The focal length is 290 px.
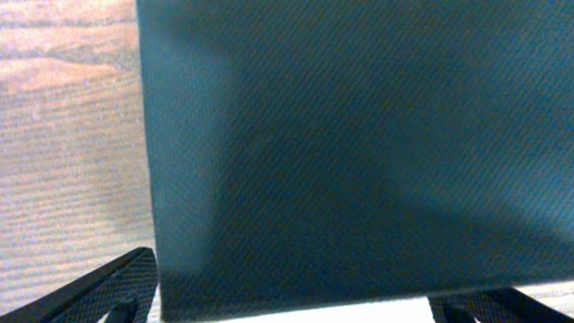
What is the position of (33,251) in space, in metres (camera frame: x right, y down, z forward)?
(-0.120, 0.042, 0.135)

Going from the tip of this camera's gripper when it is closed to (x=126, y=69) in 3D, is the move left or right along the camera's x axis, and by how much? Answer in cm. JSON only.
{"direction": "left", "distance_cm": 7.7}

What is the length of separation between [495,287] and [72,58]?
0.611 ft

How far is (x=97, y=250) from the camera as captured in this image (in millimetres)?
135

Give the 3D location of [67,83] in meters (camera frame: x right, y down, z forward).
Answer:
(-0.106, -0.037, 0.138)

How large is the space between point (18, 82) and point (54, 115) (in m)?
0.02

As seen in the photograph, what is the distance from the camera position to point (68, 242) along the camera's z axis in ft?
0.44

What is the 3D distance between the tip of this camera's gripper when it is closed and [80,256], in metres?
0.10

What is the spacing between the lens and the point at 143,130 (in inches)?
5.38

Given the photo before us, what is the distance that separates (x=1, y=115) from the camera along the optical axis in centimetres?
13.8

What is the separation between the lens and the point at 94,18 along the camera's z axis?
0.14m

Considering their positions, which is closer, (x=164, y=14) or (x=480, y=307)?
(x=480, y=307)

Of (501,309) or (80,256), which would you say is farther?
(80,256)

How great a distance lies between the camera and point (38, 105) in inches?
5.43

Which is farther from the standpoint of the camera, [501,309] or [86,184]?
[86,184]

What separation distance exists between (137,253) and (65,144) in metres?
0.09

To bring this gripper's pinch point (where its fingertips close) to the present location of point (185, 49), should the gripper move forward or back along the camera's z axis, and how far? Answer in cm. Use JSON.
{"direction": "forward", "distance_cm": 3.6}

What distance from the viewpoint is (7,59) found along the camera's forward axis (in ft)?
0.46

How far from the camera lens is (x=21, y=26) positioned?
13.9cm

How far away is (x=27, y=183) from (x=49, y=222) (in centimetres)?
2.1

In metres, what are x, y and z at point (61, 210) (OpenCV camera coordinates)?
(-0.108, 0.023, 0.136)

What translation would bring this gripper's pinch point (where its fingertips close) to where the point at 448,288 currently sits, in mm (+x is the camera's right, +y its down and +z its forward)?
(46, 2, -14)

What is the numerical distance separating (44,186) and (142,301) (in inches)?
3.60

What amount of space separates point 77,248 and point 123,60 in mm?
91

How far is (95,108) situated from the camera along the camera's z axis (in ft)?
0.45
